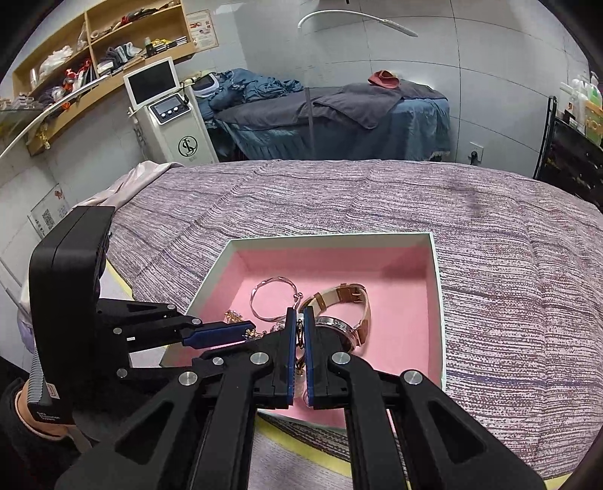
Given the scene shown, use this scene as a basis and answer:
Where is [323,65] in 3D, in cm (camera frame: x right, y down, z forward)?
(16.5, -140.5, 128.8)

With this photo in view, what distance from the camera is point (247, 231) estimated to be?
315mm

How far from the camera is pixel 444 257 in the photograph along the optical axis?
19.9 cm

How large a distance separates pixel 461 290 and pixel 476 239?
2.76 inches

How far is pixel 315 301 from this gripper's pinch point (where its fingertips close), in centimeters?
6.6

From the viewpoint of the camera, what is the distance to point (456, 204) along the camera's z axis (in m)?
0.240

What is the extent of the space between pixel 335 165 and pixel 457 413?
0.419 m

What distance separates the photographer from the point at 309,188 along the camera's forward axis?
0.359 metres

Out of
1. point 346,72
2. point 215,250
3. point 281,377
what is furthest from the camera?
point 346,72

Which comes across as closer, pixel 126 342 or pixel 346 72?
pixel 126 342

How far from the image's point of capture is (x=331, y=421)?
131 millimetres

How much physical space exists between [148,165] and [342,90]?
0.811m

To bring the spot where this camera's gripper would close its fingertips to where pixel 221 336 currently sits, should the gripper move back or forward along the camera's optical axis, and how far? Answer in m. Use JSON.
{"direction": "forward", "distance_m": 0.030}

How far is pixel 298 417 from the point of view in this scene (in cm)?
13.9

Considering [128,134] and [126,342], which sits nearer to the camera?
[126,342]

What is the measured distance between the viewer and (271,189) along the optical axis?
382 mm

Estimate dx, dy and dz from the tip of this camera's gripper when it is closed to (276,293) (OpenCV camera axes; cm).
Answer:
(-2.6, 0.3, 10.2)

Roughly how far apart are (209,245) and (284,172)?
0.208 metres

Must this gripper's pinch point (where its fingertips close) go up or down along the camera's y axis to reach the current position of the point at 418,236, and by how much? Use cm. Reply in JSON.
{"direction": "up", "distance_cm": 5.0}

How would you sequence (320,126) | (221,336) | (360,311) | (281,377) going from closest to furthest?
(281,377), (221,336), (360,311), (320,126)

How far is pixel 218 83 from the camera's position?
164.7 centimetres

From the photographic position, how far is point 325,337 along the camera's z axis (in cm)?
9.7

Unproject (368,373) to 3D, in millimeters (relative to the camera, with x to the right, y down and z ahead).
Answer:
(23, 41, 69)

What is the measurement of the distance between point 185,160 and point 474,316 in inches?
60.15

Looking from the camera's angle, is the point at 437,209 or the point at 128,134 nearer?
the point at 437,209

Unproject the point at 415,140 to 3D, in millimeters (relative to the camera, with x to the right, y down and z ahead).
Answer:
(408, -405, 683)
